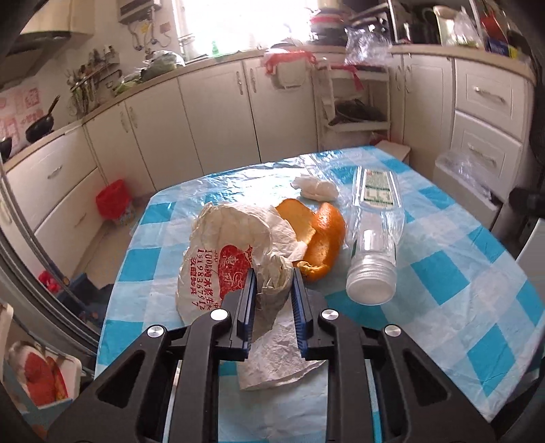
**In the real world, how long is the white tissue wad?**
0.067 m

**How far does the checked desk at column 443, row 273 sit from the orange peel at column 324, row 235?**
0.135 m

**I need to know which of the white tissue wad and the orange peel is farther from the camera.**
the white tissue wad

